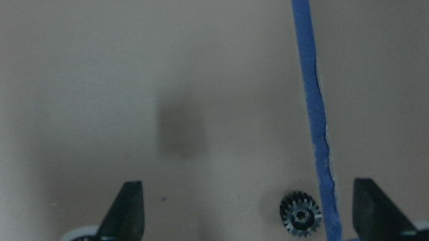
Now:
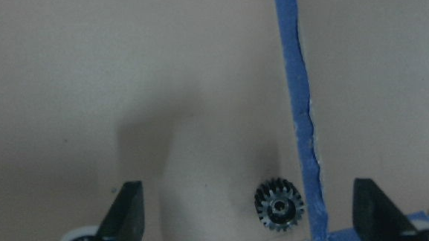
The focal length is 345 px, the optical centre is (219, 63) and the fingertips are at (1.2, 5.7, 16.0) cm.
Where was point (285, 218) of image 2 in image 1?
[306, 226]
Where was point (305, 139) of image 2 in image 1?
[322, 159]
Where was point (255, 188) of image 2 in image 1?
[280, 200]
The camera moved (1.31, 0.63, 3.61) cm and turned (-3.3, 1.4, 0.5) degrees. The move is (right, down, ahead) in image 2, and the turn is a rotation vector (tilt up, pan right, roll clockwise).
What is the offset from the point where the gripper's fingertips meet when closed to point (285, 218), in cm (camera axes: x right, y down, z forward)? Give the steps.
In image 1: (306, 226)
Lens distortion: small
With the camera's turn undone = (306, 226) rotated by (3.3, -1.4, -0.5) degrees = (296, 201)
Disparity in y = 201 - 218 = -17 px
Pixels from centre = 201 - 63 = 138 px
Depth = (focal length · move down - pixels from centre · move ahead) / disparity = (345 · 0.63 - 138 · 3.61) / (-17) = (217.35 - 498.18) / (-17) = -280.83 / (-17) = 16.5 cm
Right of the camera = (x - centre x) · depth / focal length = (285 - 219) · 16.5 / 345 = 3.2 cm
Down from the camera = (y - centre y) · depth / focal length = (218 - 63) · 16.5 / 345 = 7.4 cm
From the fingertips = (right, down, depth) - fingertips = (3.2, 7.4, 16.5) - (1.2, 5.7, 16.0) = (2.0, 1.7, 0.5) cm
Would the fingertips close on that exact spot? maybe
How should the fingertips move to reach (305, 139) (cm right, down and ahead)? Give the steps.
In image 1: (322, 159)
Lens distortion: small
With the camera's turn undone = (322, 159) rotated by (3.3, -1.4, -0.5) degrees = (312, 136)
Disparity in x = 312 - 305 = 7 px, too small to triangulate
Estimated depth ≈ 16.6 cm
Right of the camera = (x - centre x) · depth / focal length = (305 - 219) · 16.6 / 345 = 4.1 cm
Down from the camera = (y - centre y) · depth / focal length = (139 - 63) · 16.6 / 345 = 3.7 cm
From the fingertips = (right, down, depth) - fingertips = (4.1, 3.7, 16.6) - (1.2, 5.7, 16.0) = (2.9, -2.0, 0.6) cm
Would the fingertips close on that exact spot? no
